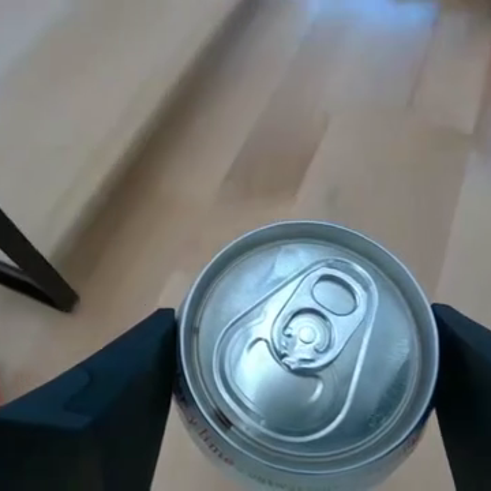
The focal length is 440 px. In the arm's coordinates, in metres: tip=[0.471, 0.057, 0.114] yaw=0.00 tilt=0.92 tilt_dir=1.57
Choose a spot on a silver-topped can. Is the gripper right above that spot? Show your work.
Silver-topped can: at (306, 338)
Where the gripper would land: (278, 327)
Offset right in the image ≈ 0.004 m
Offset up in the image ≈ -0.010 m
Image right, in the arm's axes = (cos(yaw), sin(yaw)) = (cos(0.00), sin(0.00)) = (1.000, 0.000)
Image up, in the arm's axes = (-sin(yaw), cos(yaw)) = (0.000, 1.000)
Move = offset right * image right + offset up * image up = 0.004 * (1.000, 0.000) + (-0.010) * (0.000, 1.000) = (0.004, -0.010) m
Target = tip + move = (0.471, 0.057) + (0.004, -0.010) = (0.475, 0.047) m
Distance to move = sqrt(0.004^2 + (-0.010)^2) = 0.011 m
Lined up (within 0.02 m)? 0.011 < 0.02, so yes
